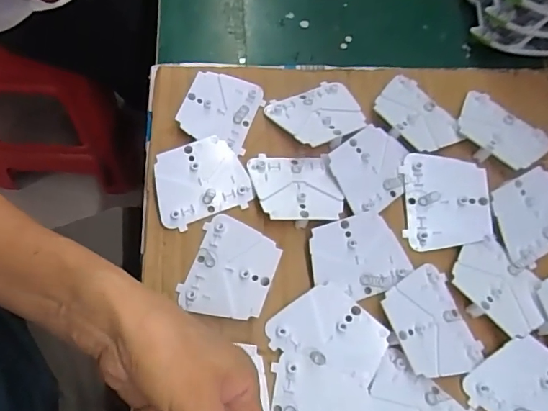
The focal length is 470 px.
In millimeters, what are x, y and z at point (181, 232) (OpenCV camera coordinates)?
(-79, 23, 385)

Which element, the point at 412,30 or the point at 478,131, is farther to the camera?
the point at 412,30

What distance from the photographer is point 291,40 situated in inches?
19.23

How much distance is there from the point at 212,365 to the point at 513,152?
334 mm

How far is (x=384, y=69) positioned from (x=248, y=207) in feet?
0.685

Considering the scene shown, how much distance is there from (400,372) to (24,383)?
0.980 feet

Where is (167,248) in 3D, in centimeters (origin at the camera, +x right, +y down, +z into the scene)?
(-9.0, 3.6, 38.0)

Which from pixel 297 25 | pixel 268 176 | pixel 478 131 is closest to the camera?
pixel 268 176

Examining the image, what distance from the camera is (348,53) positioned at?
0.498m

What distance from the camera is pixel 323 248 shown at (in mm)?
387

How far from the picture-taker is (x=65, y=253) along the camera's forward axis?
273mm

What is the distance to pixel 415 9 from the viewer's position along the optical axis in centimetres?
53.4

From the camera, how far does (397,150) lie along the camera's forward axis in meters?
0.437

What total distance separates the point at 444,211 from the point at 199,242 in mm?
208

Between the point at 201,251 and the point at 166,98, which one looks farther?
the point at 166,98

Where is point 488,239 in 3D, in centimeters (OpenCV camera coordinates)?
(17.1, 2.8, 42.1)

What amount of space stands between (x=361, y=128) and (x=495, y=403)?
237 mm

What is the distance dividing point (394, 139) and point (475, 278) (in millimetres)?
133

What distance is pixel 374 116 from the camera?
1.455ft

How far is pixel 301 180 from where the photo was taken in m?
0.412

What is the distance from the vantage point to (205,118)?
414mm

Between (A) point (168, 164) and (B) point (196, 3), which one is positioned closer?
(A) point (168, 164)

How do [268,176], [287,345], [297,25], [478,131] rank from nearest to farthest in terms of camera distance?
[287,345] → [268,176] → [478,131] → [297,25]
